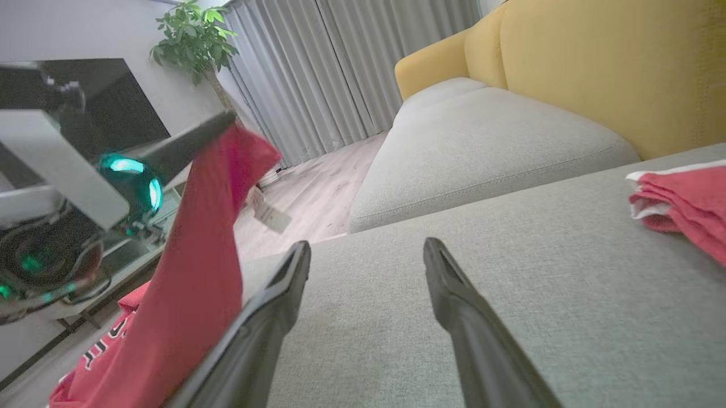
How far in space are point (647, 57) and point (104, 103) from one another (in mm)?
2965

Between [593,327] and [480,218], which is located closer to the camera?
[593,327]

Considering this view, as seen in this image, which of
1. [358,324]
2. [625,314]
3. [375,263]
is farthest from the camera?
[375,263]

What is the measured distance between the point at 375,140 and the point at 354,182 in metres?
1.36

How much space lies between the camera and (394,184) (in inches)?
24.34

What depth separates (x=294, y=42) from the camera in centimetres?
326.7

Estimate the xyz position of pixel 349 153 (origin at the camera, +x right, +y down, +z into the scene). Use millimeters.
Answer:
(-155, -824, 3154)

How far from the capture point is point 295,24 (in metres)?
3.17

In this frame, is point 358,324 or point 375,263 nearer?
point 358,324

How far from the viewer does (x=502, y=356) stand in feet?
0.20

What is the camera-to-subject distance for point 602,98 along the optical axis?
1.795 feet

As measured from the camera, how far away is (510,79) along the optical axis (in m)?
1.20

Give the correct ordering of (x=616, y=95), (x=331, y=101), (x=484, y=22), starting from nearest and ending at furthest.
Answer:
(x=616, y=95) → (x=484, y=22) → (x=331, y=101)

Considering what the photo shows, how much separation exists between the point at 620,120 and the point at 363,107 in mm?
3287

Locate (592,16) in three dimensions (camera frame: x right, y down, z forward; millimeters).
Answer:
(443, -407, 514)

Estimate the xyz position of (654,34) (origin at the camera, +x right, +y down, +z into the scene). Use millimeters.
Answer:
(427, -282, 380)

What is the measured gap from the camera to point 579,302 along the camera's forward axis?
183 millimetres

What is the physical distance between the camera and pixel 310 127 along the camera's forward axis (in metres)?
3.73

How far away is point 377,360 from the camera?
0.21 meters

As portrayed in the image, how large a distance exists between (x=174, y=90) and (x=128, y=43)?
0.48 meters

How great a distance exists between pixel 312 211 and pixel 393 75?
2270mm

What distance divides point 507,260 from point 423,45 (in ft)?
11.58

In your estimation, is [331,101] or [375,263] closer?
[375,263]
